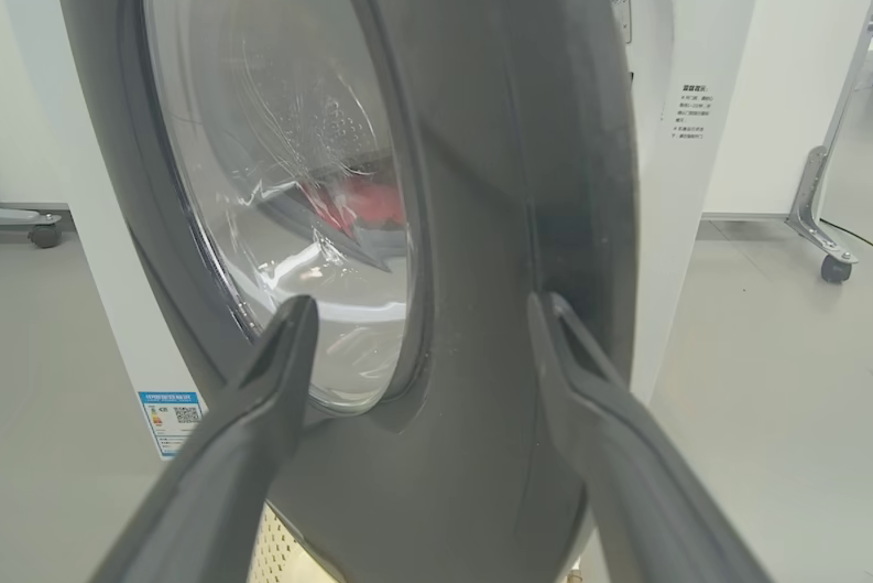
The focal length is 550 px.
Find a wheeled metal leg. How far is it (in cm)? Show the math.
Location: (841, 259)
Endpoints: (803, 172), (833, 282)
Size in the image = √((833 − 803)² + (282 − 172)²) = 114 px
Real size ≈ 22.4 cm
Distance = focal length × real size ÷ size in the image = 550 × 22.4 ÷ 114 = 108.1 cm
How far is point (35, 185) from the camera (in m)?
1.15
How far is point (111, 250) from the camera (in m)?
0.50
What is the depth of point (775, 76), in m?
0.98
